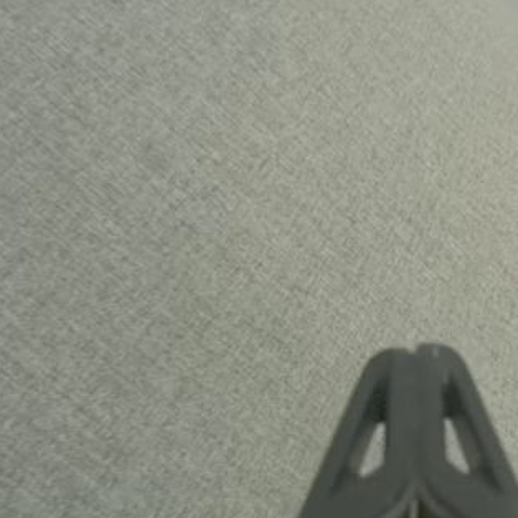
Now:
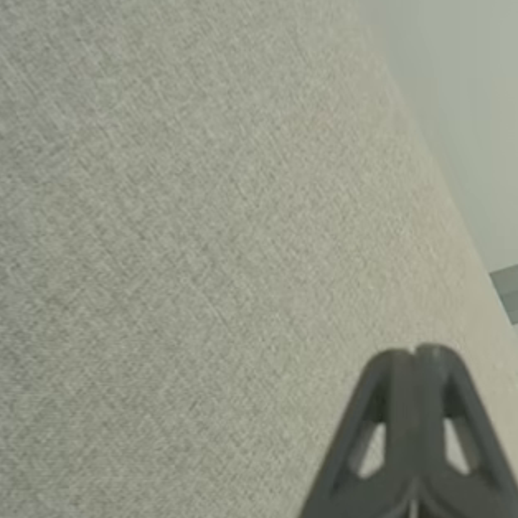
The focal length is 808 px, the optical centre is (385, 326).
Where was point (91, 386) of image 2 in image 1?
[346, 356]
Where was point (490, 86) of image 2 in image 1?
out of view
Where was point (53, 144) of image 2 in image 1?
[259, 159]
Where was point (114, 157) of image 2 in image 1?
[311, 158]
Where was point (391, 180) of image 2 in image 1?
out of view
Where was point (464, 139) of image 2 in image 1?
out of view
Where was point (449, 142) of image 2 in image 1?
out of view
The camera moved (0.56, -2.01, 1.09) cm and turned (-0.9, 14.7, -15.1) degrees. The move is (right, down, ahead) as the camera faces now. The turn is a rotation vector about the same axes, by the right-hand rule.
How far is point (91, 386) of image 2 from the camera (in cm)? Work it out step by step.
In image 1: (346, 356)
Lens distortion: small
Without the rotation = (346, 356) rotated by (0.9, -14.7, 15.1) degrees = (128, 305)
Disparity in y = 305 - 386 = -81 px
Pixels from centre = 305 - 326 = -21 px
Depth = (focal length × move down - pixels from centre × move ahead) / disparity = (808 × (-2.01) - (-21) × 1.09) / (-81) = (-1624.08 - (-22.89)) / (-81) = -1601.19 / (-81) = 19.8 cm
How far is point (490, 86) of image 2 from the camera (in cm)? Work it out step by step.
In image 1: out of view, so can't triangulate
Depth ≈ 75.7 cm
